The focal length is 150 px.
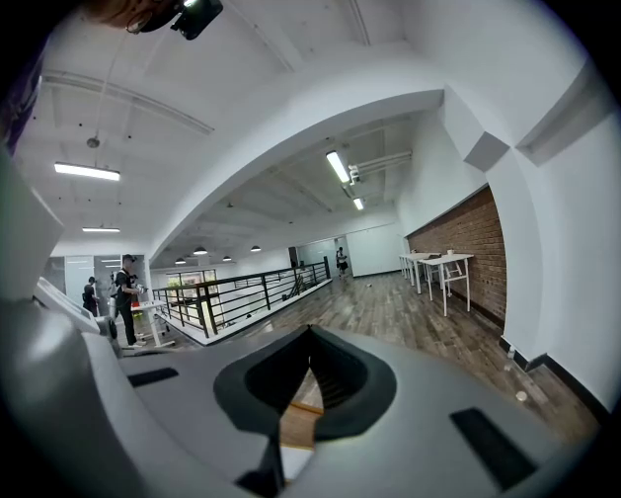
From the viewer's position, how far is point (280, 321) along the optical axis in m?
2.691

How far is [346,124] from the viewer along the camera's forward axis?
3.459ft

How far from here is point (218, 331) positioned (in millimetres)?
2161

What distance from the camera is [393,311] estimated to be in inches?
84.40

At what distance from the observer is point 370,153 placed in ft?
9.374

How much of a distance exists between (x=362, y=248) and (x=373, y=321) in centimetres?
361.2

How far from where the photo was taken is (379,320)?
77.67 inches

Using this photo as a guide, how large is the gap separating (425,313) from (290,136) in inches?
106.50

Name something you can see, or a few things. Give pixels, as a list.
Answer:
- table [294,427]

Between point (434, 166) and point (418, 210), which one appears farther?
point (418, 210)

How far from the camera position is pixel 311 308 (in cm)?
325.2

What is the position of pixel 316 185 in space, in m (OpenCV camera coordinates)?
(0.171, -1.841, 4.137)

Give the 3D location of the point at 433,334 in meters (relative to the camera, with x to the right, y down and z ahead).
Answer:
(1.352, 0.921, 1.213)

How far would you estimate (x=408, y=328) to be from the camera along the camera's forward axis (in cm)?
152.6

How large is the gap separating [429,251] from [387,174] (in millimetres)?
2275

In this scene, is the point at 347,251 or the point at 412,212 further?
the point at 347,251

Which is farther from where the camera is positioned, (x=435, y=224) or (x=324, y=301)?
(x=324, y=301)

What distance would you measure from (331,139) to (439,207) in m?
2.154
